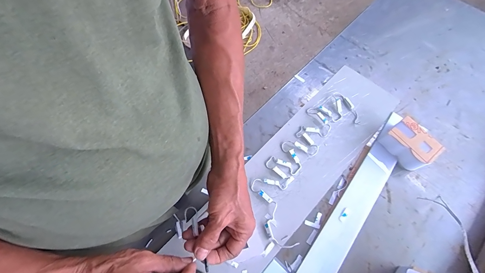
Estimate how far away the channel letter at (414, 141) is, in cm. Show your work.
Edges: (389, 118), (432, 162)
True size ≈ 11.1 cm
Apparent size = √((432 - 389)² + (162 - 118)²) = 62 px
Focal length ≈ 260 px
Depth = focal length · true size / apparent size = 260 · 11.1 / 62 = 46.5 cm
